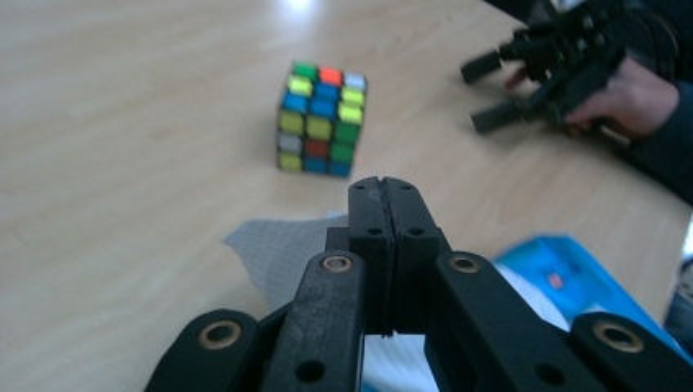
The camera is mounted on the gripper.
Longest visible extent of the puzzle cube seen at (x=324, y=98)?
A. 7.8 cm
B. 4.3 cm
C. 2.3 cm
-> A
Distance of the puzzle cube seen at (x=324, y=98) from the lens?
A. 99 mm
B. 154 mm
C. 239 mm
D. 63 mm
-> C
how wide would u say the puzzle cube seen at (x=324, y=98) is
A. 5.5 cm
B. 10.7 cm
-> A
